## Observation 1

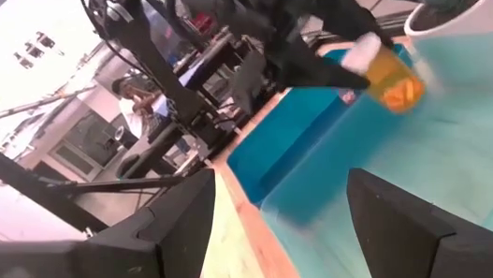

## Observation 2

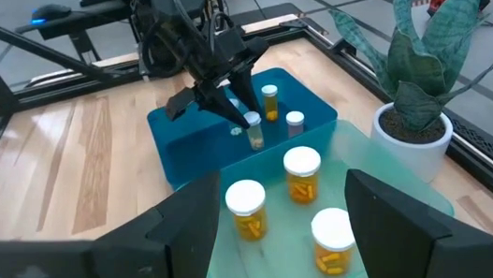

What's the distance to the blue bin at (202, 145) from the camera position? 53 cm.
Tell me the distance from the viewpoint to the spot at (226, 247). 37 cm.
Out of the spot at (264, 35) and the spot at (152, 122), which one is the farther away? The spot at (264, 35).
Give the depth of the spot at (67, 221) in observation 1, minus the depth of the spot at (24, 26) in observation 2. -30 cm.
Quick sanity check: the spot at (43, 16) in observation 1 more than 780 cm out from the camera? No.
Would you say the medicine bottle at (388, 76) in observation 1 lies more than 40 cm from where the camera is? No.
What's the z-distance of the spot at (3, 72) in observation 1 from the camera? 346 cm.
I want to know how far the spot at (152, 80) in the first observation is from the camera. 63 cm.
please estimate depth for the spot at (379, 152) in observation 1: 35 cm.
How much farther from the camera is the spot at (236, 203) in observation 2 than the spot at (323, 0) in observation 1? 6 cm.
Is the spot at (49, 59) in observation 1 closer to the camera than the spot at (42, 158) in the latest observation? No.
